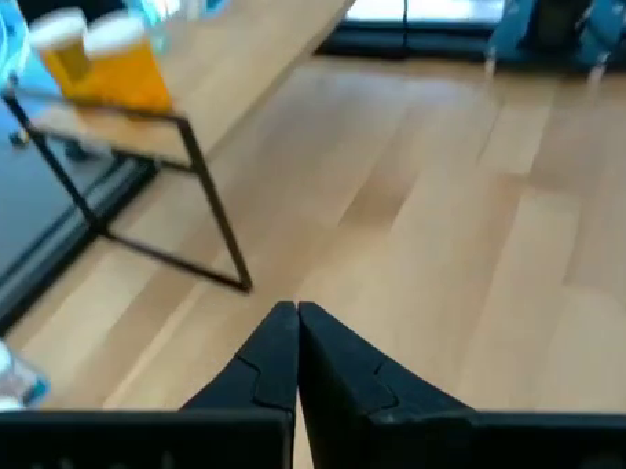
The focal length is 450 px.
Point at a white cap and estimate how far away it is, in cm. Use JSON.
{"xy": [116, 32], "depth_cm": 30.7}
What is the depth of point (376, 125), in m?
0.515
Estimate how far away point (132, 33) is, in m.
0.303
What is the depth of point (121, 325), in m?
0.411
